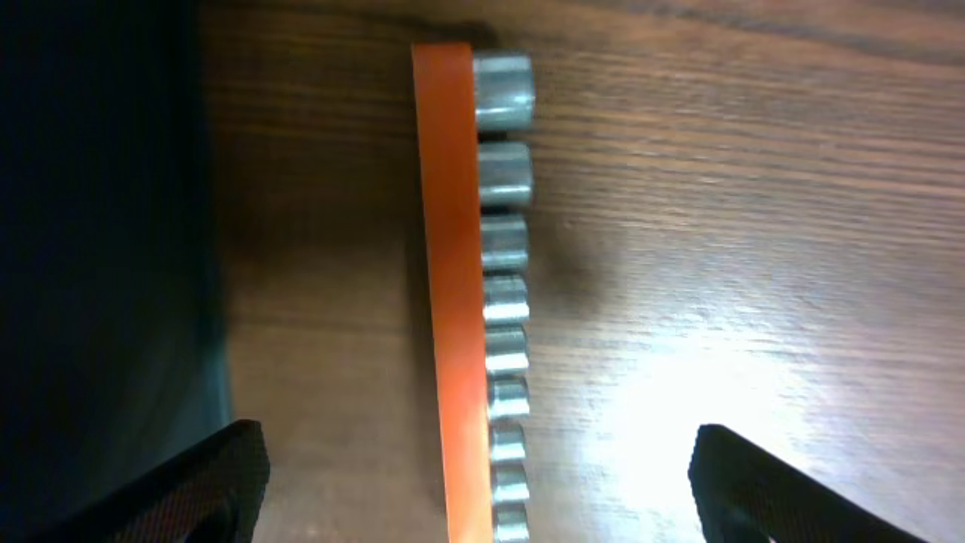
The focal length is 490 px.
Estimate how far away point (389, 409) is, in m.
0.126
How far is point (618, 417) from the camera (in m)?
0.129
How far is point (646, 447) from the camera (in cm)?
13.2
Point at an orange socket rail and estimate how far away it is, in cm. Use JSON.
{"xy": [441, 59], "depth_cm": 8.8}
